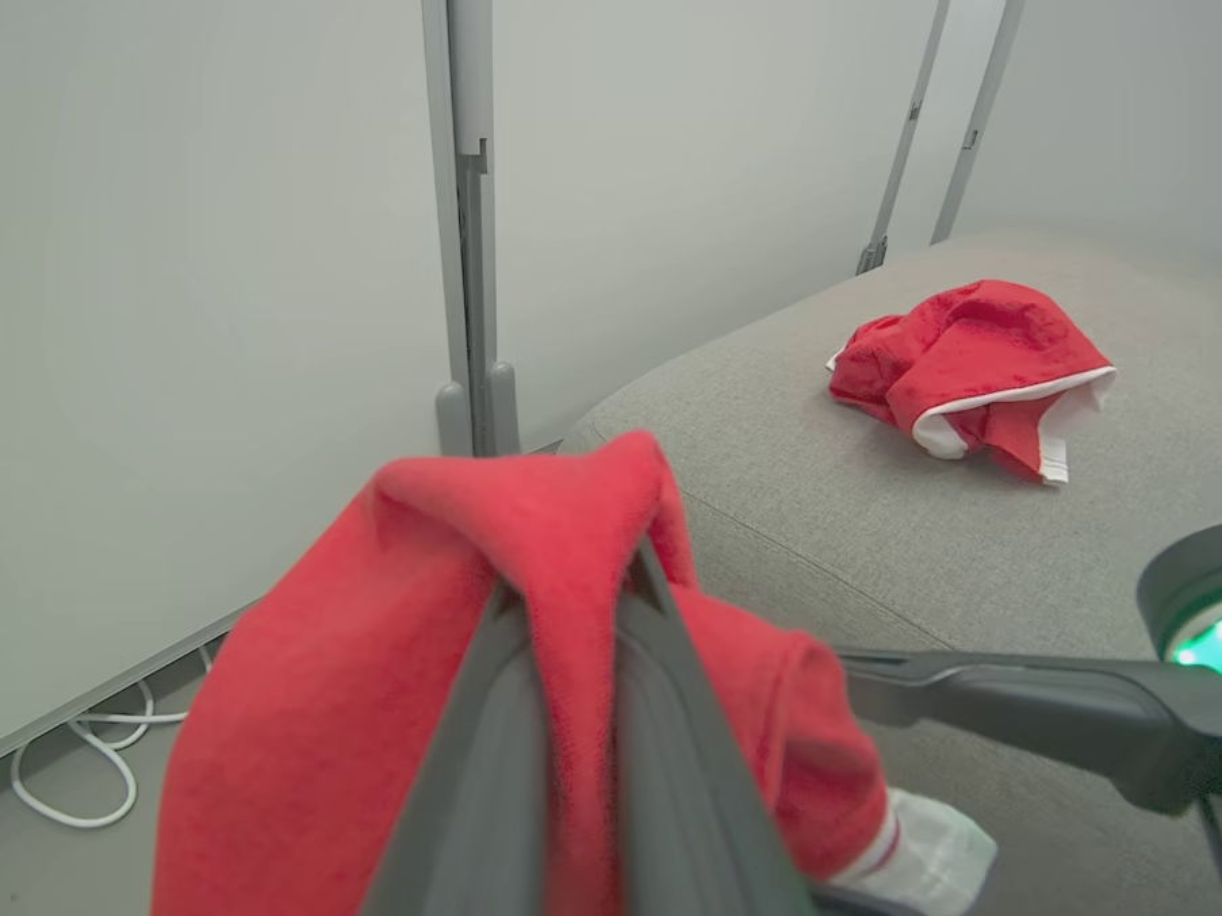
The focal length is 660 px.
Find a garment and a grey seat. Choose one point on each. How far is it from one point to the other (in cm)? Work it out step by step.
Garment: pixel (977, 370), depth ≈ 42.0 cm
Grey seat: pixel (893, 550), depth ≈ 41.1 cm
Difference across the image ≈ 12.8 cm
Depth difference = 42.0 - 41.1 = 0.9 cm
Distance = √(difference across the image² + depth difference²) = √(12.8² + 0.9²) = 12.8 cm
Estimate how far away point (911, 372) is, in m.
0.439
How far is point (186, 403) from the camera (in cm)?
57.0
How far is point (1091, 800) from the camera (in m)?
0.323
